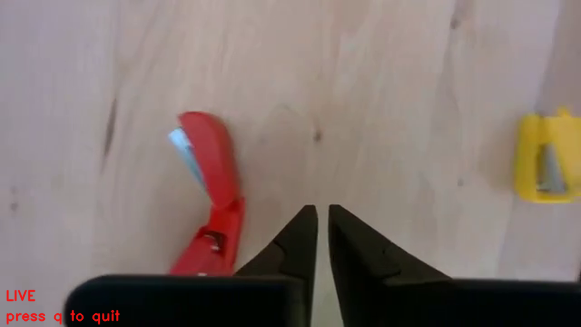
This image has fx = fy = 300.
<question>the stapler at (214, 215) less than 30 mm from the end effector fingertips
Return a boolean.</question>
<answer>false</answer>
